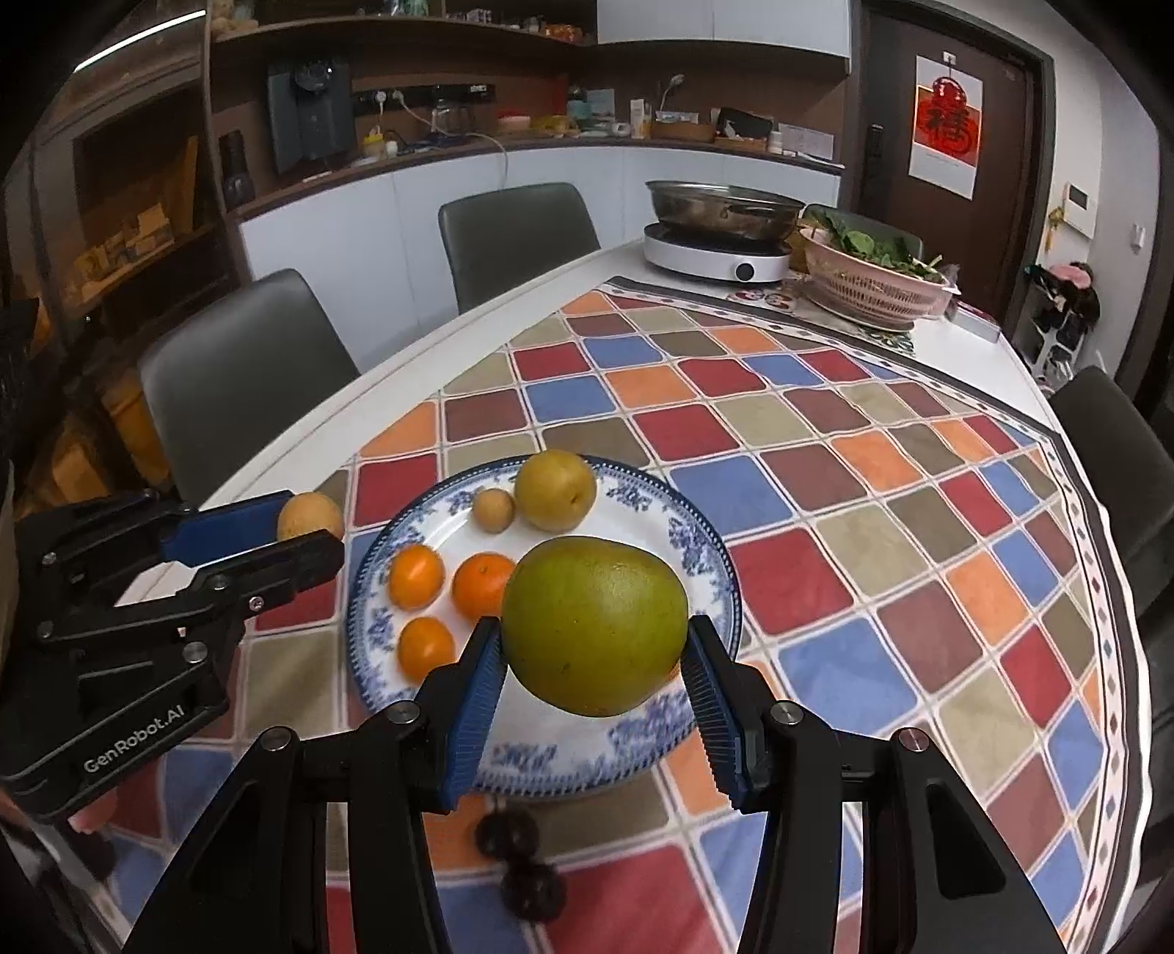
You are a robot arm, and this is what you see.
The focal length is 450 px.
Q1. Quick check: the large green fruit at pixel (593, 614) wider than 0.032 m? (yes/no)
A1. yes

Q2. From where this photo was taken, how far away is the large orange at pixel (478, 581)? Round it. Tell me briefly.
A2. 0.22 m, roughly.

Q3. How far is the large green fruit at pixel (593, 614) from the large orange at pixel (478, 581)? Round it. Tell me briefly.
A3. Looks like 0.14 m.

Q4. Hey, which is nearer the camera, the large green fruit at pixel (593, 614) or the blue-and-white plate? Answer in a sentence.
A4. The large green fruit sits closer.

